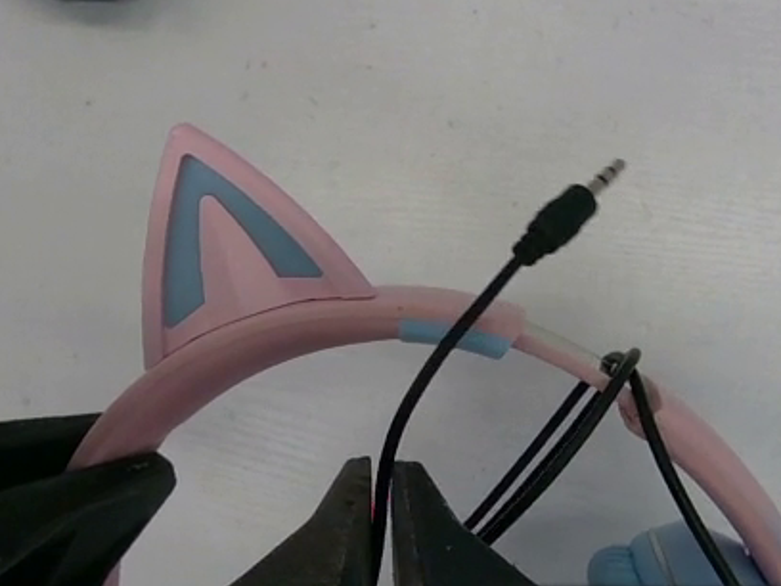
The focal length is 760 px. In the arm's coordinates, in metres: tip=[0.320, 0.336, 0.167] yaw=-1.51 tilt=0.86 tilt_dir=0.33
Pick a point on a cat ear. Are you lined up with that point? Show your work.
Cat ear: pixel (236, 251)
Spot straight below the gripper: (506, 400)
Error right in the picture ≈ -0.028 m
Error up in the picture ≈ 0.044 m
Picture right, in the arm's axes = (cos(yaw), sin(yaw)) = (cos(-1.51), sin(-1.51)) = (0.061, -0.998)
Picture up, in the arm's axes = (-sin(yaw), cos(yaw)) = (0.998, 0.061)
Move = error right × picture right + error up × picture up = -0.028 × (0.061, -0.998) + 0.044 × (0.998, 0.061) = (0.042, 0.031) m
New position = tip + move = (0.320, 0.336) + (0.042, 0.031) = (0.362, 0.367) m
Distance to move = √(0.042² + 0.031²) = 0.052 m
Lined up (within 0.02 m)? 0.052 ≥ 0.02, so no
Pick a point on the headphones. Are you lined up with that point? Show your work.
Headphones: pixel (249, 290)
Spot straight below the gripper: (506, 400)
Error right in the picture ≈ -0.026 m
Error up in the picture ≈ 0.036 m
Picture right, in the arm's axes = (cos(yaw), sin(yaw)) = (cos(-1.51), sin(-1.51)) = (0.061, -0.998)
Picture up, in the arm's axes = (-sin(yaw), cos(yaw)) = (0.998, 0.061)
Move = error right × picture right + error up × picture up = -0.026 × (0.061, -0.998) + 0.036 × (0.998, 0.061) = (0.034, 0.028) m
New position = tip + move = (0.320, 0.336) + (0.034, 0.028) = (0.354, 0.364) m
Distance to move = √(0.034² + 0.028²) = 0.044 m
Lined up (within 0.02 m)? 0.044 ≥ 0.02, so no
